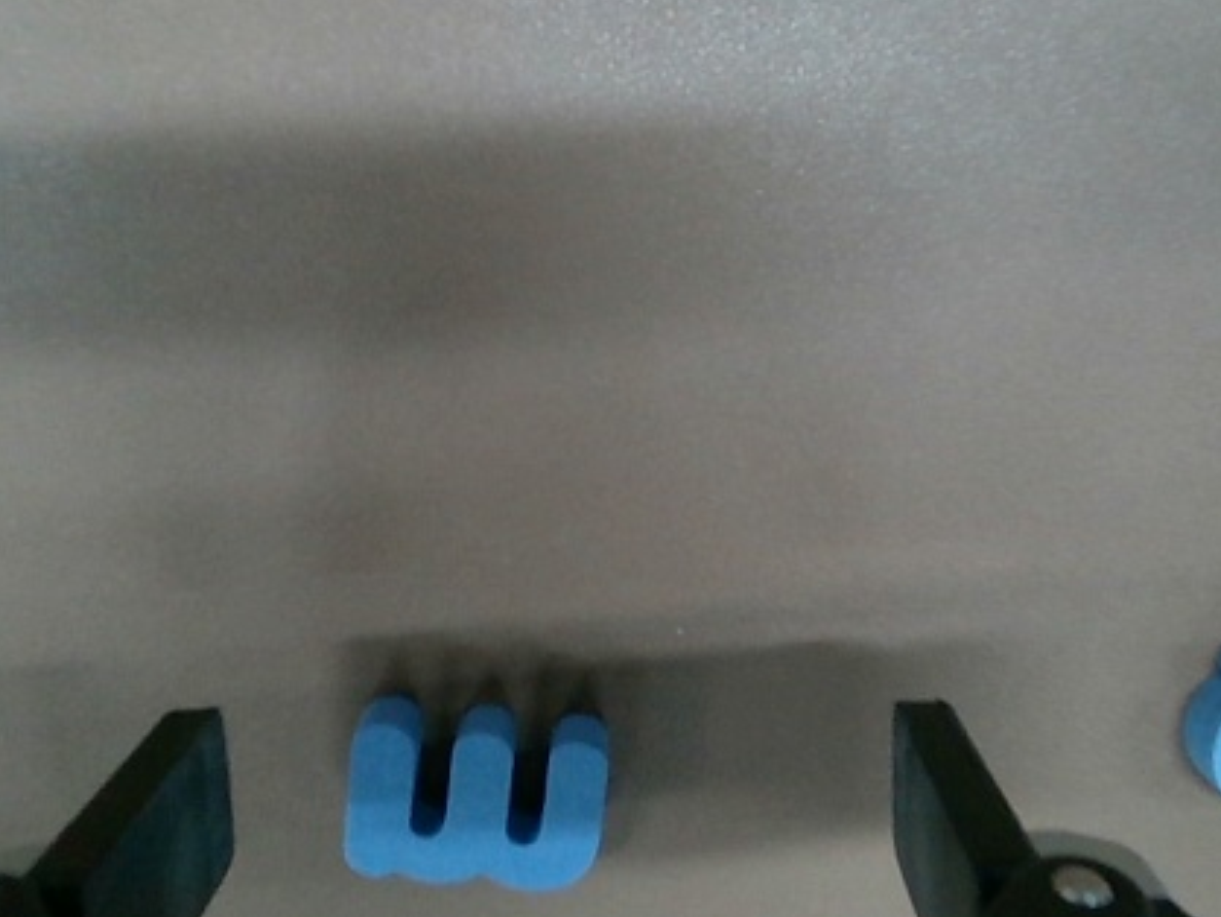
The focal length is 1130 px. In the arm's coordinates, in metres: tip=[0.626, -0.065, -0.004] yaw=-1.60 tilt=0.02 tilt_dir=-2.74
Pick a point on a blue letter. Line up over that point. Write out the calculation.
Blue letter: pixel (477, 792)
Where the gripper would land: (563, 722)
Gap right in the picture ≈ -0.012 m
Gap up in the picture ≈ -0.006 m
Picture right, in the arm's axes = (cos(yaw), sin(yaw)) = (cos(-1.60), sin(-1.60)) = (-0.029, -1.000)
Picture up, in the arm's axes = (-sin(yaw), cos(yaw)) = (1.000, -0.029)
Move = gap right × picture right + gap up × picture up = -0.012 × (-0.029, -1.000) + (-0.006) × (1.000, -0.029) = (-0.006, 0.012) m
Target = tip + move = (0.626, -0.065) + (-0.006, 0.012) = (0.620, -0.053) m
Length of the move = √((-0.006)² + 0.012²) = 0.013 m
Lined up to begin with (within 0.02 m)? 0.013 < 0.02, so yes
